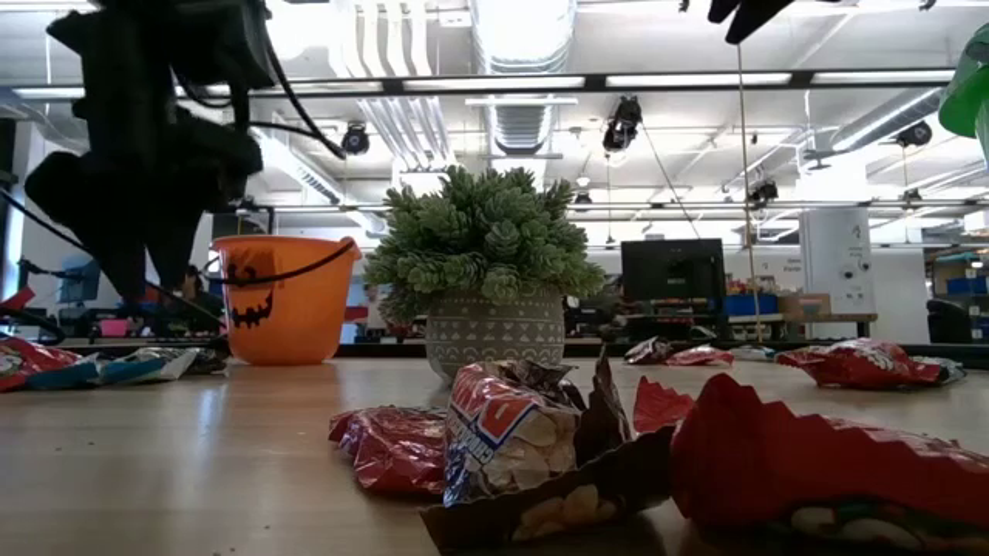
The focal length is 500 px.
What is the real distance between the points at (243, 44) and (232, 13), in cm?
2.1
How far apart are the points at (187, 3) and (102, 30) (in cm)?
6.1
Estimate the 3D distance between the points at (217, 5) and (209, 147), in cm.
11.9
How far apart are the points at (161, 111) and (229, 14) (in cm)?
8.6
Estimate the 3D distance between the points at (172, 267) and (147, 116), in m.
0.110
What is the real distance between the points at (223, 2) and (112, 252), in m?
0.197
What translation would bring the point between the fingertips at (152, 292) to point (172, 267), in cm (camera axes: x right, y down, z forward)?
2.1, -1.8, -1.0
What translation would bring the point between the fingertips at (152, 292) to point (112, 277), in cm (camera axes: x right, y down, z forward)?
-2.9, -1.1, 0.0
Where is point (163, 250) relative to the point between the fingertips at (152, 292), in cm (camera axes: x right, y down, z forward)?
1.9, -2.9, -1.7
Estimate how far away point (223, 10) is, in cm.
35.8
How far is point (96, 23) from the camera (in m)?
0.358
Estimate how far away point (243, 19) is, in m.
0.358
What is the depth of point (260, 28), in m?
0.388
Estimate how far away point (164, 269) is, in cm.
34.6
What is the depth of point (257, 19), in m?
0.390
